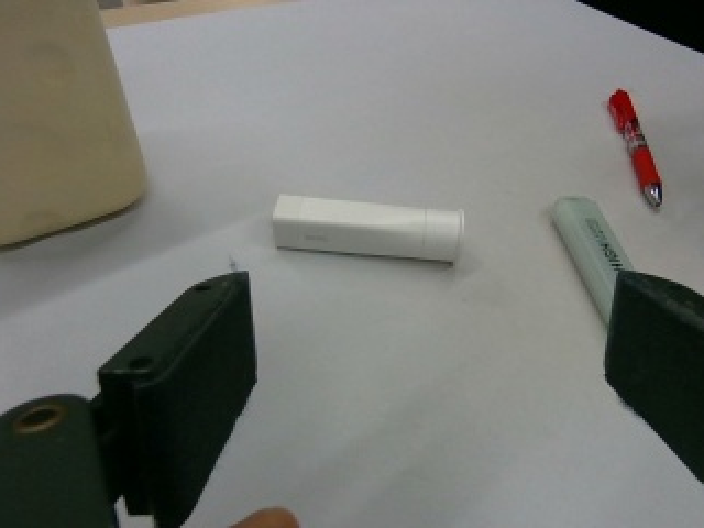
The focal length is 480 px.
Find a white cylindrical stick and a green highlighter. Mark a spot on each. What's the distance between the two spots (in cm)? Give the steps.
White cylindrical stick: pixel (368, 227), depth ~ 22.0 cm
Green highlighter: pixel (595, 254), depth ~ 23.6 cm
Offset in the image plane ~ 11.2 cm
Depth offset = 23.6 - 22.0 = 1.6 cm
Straight-line distance = sqrt(offset in the image plane**2 + depth offset**2) = sqrt(11.2**2 + 1.6**2) = 11.3 cm
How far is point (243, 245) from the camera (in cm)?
23.0
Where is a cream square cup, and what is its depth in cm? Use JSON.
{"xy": [20, 115], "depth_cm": 17.8}
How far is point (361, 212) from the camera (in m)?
0.225
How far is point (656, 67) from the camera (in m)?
0.454
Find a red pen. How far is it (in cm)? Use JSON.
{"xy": [634, 148], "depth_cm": 32.4}
